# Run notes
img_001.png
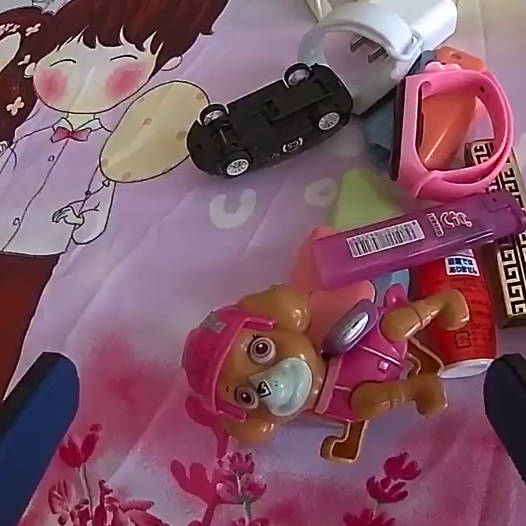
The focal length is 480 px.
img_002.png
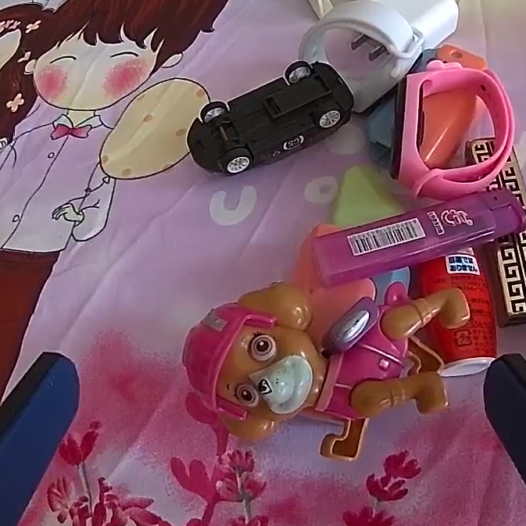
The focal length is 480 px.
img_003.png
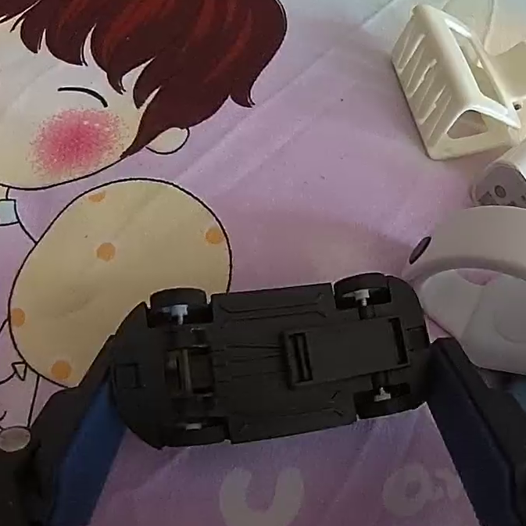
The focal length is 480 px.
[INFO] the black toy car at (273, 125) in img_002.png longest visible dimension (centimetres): 8
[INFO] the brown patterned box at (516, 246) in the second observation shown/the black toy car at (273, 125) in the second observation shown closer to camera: brown patterned box
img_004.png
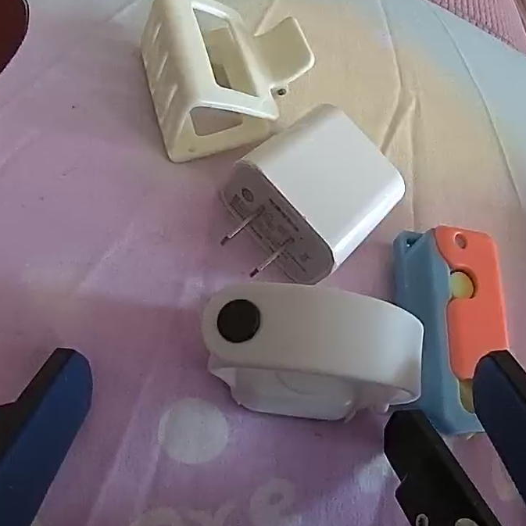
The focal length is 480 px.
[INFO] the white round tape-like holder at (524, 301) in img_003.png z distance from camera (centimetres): 11
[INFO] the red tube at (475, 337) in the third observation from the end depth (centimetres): 15
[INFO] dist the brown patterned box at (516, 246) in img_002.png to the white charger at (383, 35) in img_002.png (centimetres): 10
